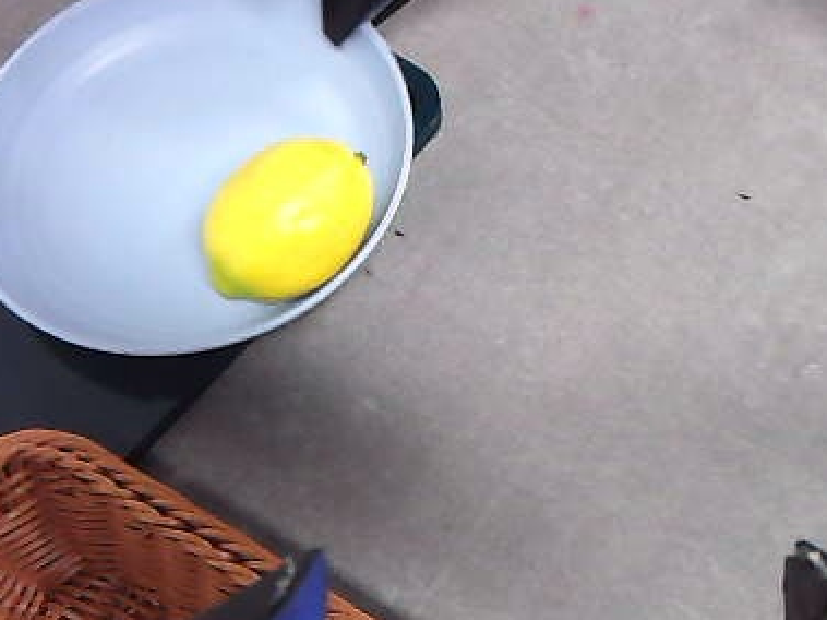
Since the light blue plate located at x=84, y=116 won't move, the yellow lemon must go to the left in the image to meet it.
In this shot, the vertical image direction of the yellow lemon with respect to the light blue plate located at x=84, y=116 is down.
